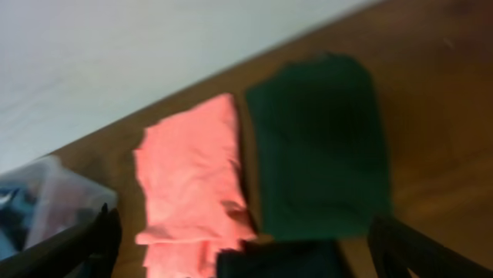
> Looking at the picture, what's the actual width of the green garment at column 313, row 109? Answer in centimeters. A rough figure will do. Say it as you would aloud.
Sixteen centimetres
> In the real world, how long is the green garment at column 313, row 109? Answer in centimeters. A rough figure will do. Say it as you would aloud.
Twenty-three centimetres
